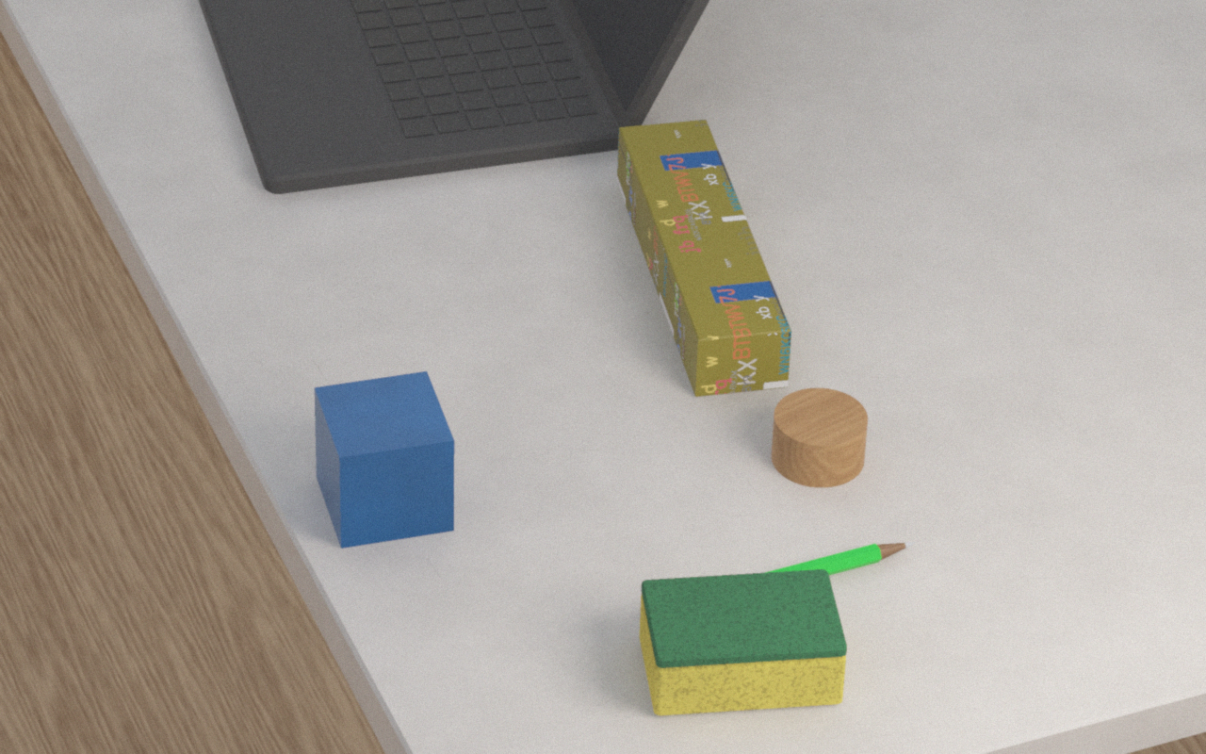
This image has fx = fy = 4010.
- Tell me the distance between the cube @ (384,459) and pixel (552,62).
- About 1.4ft
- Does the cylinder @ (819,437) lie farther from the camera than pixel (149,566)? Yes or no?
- No
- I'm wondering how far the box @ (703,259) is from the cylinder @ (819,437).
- About 0.5ft
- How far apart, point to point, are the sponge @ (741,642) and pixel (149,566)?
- About 5.0ft
